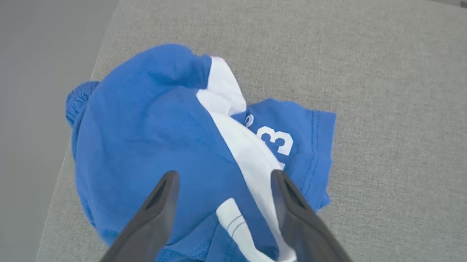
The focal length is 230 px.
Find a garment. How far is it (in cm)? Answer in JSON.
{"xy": [162, 119], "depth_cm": 17.6}
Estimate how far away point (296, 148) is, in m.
0.183
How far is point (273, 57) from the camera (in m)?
0.231
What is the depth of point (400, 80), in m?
0.210
